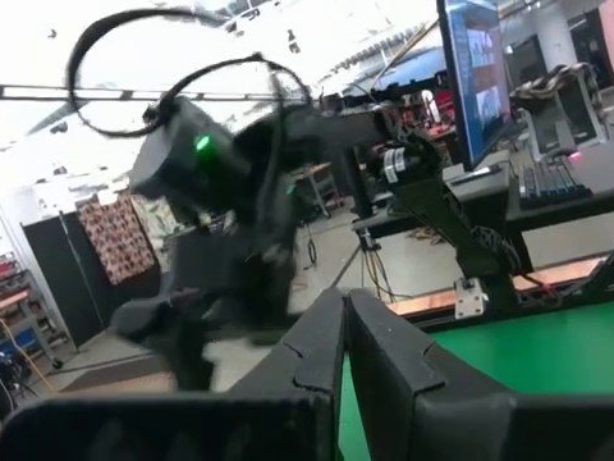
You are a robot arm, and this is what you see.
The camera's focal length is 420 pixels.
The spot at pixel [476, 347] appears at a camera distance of 0.68 m.
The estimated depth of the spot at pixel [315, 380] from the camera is 0.06 m.
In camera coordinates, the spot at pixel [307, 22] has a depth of 4.94 m.
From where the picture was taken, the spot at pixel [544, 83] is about 3.49 m away.
